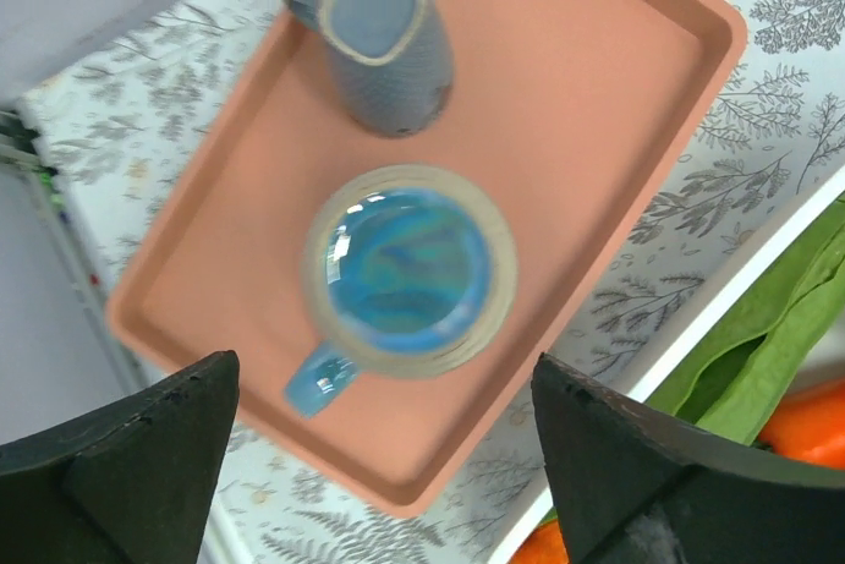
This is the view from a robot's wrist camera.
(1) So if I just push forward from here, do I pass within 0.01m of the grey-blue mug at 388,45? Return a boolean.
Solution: False
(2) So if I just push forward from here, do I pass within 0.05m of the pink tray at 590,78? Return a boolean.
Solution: False
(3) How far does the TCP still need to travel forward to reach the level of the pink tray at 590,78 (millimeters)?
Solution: 208
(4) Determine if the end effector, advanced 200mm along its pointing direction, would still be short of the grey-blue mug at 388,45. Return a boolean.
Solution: False
